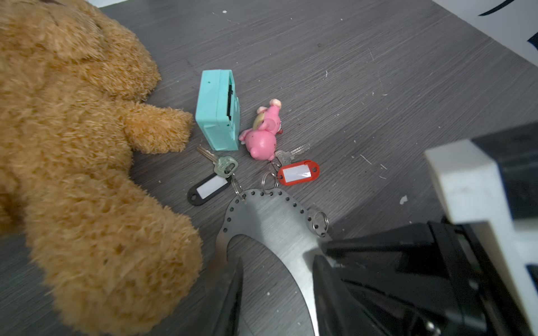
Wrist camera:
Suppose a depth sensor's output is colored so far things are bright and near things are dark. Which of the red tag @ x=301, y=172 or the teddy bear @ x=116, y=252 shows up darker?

the teddy bear

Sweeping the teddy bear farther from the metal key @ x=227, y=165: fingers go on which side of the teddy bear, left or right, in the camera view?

right

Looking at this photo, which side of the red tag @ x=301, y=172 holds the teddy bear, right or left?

left

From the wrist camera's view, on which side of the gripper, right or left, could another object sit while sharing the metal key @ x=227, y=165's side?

left

